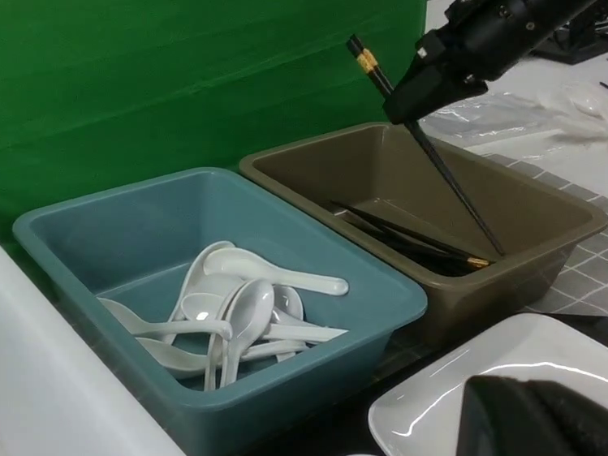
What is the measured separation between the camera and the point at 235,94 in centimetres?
75.3

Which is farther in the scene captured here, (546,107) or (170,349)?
(546,107)

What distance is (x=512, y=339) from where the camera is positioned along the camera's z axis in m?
0.650

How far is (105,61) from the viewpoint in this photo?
2.108 feet

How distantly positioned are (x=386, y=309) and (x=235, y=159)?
27.9cm

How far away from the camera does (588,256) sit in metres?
0.820

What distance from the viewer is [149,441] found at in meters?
0.345

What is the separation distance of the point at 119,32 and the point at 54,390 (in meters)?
0.356

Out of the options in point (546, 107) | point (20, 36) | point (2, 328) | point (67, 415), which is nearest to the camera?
point (67, 415)

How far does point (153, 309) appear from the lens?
2.251 feet

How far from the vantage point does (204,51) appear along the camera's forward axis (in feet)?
2.317

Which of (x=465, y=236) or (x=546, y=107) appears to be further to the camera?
(x=546, y=107)

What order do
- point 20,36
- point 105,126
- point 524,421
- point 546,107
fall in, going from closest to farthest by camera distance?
point 524,421, point 20,36, point 105,126, point 546,107

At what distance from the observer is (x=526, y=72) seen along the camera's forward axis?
1418mm

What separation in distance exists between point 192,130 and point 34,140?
16.5 centimetres

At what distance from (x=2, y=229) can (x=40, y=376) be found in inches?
10.66

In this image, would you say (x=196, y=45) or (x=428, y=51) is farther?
(x=196, y=45)

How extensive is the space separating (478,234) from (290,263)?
243 mm

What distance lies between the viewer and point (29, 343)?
423 mm

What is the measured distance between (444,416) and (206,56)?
0.396m

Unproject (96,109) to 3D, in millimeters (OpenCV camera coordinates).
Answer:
(-189, -109, 657)

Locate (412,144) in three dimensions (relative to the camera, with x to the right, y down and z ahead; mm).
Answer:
(124, -95, 853)

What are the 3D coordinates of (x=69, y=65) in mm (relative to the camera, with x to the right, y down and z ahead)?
(-202, -141, 622)
